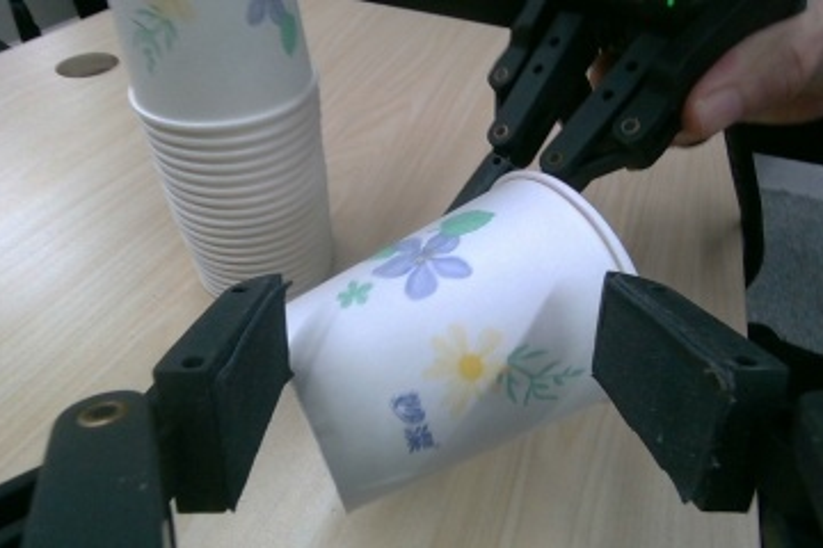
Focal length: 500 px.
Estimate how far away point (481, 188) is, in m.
0.165
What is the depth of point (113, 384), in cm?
21.6
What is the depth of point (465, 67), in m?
0.441
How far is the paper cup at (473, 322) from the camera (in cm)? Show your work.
Actual span ≈ 7.1 cm
Endpoints: (300, 399), (626, 255)
Span in the image = √((626 − 300)² + (399 − 255)²) = 356 px
Distance from the camera = focal length × actual span ÷ span in the image = 500 × 7.1 ÷ 356 = 10.0 cm
